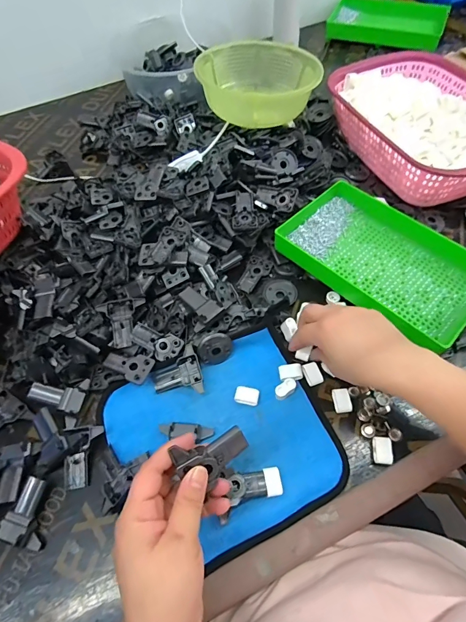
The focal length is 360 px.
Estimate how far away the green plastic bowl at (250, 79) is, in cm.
60.3
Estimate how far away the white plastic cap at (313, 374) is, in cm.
41.5
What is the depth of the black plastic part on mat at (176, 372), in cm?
41.9
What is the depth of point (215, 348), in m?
0.42
